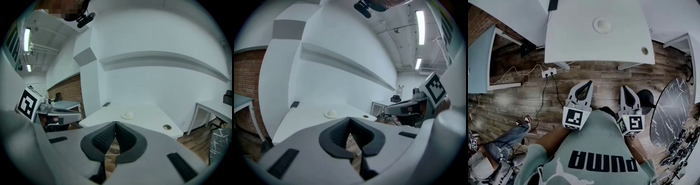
Operator: distance from camera to the plate at <326, 114> in m? Tell me briefly.
Robot: 0.45 m.
Operator: Say how much deeper pixel <383, 100> sits than pixel <378, 94>. Measure in m. Tell me briefly.
Robot: Approximately 0.29 m.
Operator: Which object, pixel <379, 81> or pixel <369, 100>, has more distance to the camera? Tell me briefly.
Robot: Probably pixel <379, 81>.
Operator: the depth at pixel <390, 63> in m? Tell me briefly.
Robot: I'd estimate 2.17 m.
Operator: What's the distance to pixel <392, 112> from the camera position in m? Tell me briefly.
Robot: About 0.14 m.
Operator: Depth to pixel <360, 109>, please. Measure in m. Tell me briefly.
Robot: The depth is 1.24 m.
Operator: Could you work out the distance between the plate at <326, 114> and pixel <369, 100> in m? Tell me briefly.
Robot: Just about 1.24 m.
